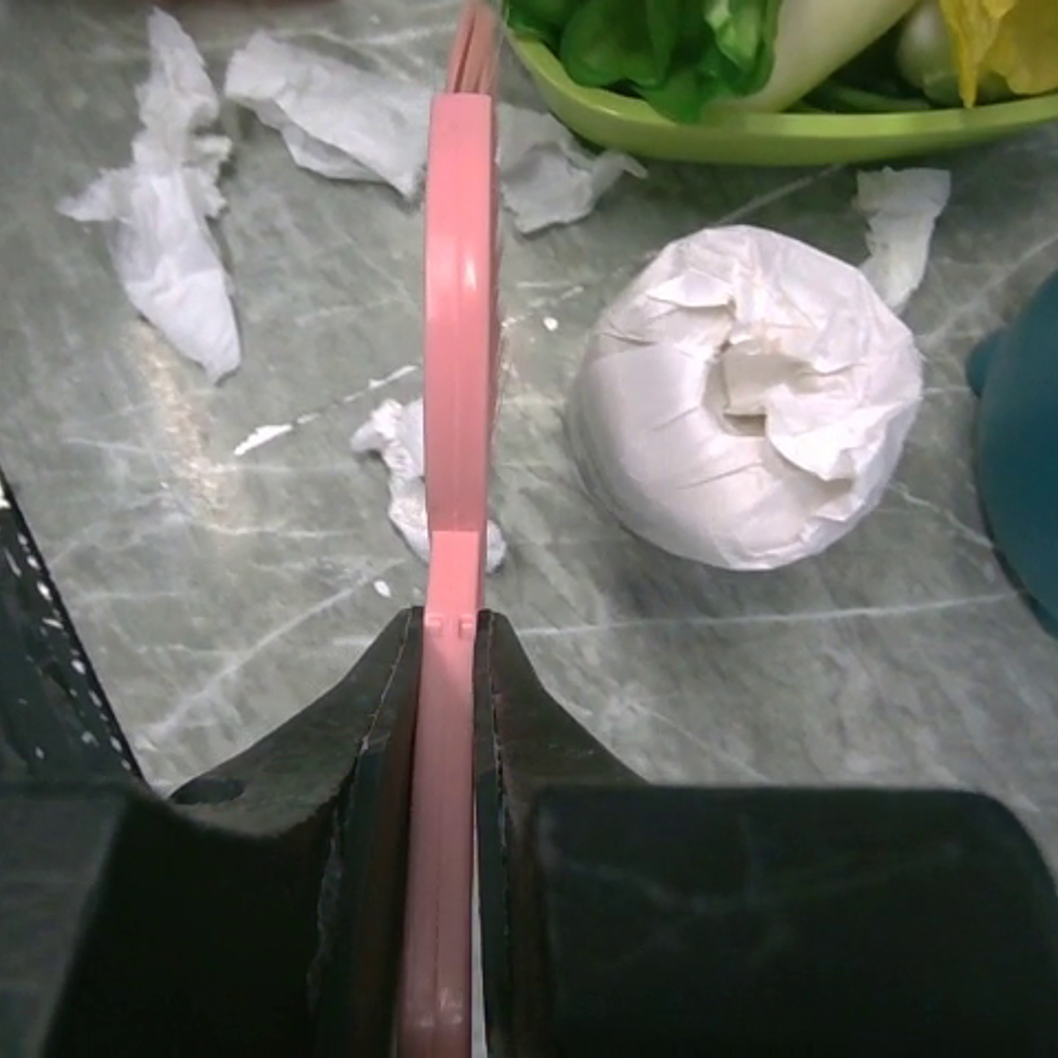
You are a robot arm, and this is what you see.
Q: distance the pink brush at pixel [461, 199] and the white paper scrap at pixel [153, 203]
A: 30.0 centimetres.
